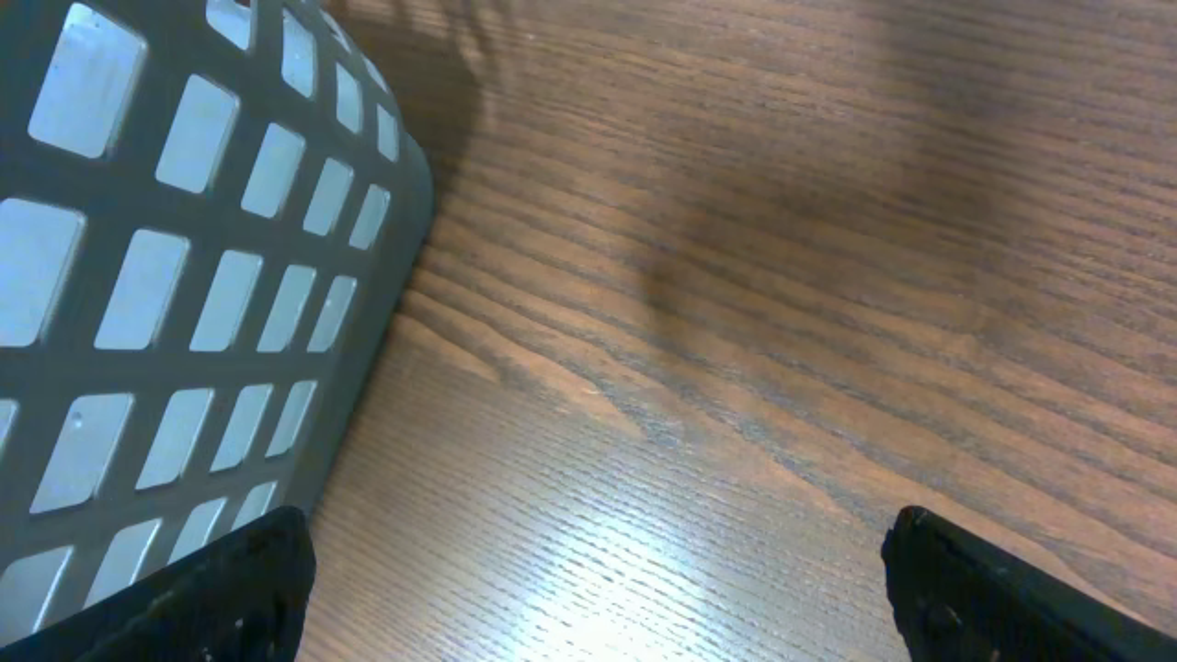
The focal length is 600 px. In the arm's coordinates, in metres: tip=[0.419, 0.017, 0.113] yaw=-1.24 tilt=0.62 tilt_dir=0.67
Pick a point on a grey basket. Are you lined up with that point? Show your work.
Grey basket: at (166, 331)
Spot straight below the gripper: (664, 469)
Gap right in the image ≈ -0.091 m
Gap up in the image ≈ 0.036 m
Image right, in the arm's axes = (cos(yaw), sin(yaw)) = (cos(-1.24), sin(-1.24)) = (0.325, -0.946)
Image up, in the arm's axes = (-sin(yaw), cos(yaw)) = (0.946, 0.325)
Move = gap right · image right + gap up · image up = -0.091 · (0.325, -0.946) + 0.036 · (0.946, 0.325) = (0.004, 0.098) m
Goal = tip + move = (0.419, 0.017) + (0.004, 0.098) = (0.423, 0.115) m
Length of the move = √(0.004² + 0.098²) = 0.098 m
Lined up (within 0.02 m)? 0.098 ≥ 0.02, so no
